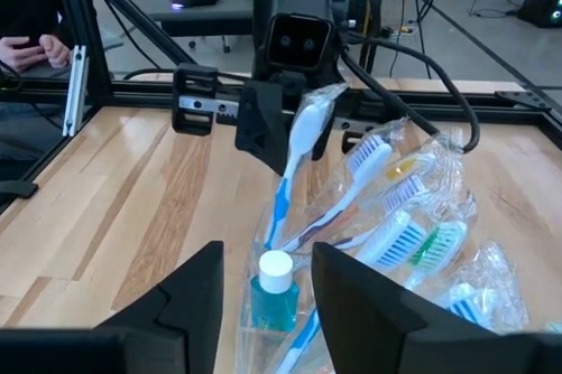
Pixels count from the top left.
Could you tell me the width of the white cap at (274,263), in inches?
0.8 inches
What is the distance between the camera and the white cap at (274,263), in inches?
9.5 inches
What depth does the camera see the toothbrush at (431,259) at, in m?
0.167 meters
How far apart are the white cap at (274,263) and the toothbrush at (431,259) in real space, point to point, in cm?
10.1 centimeters
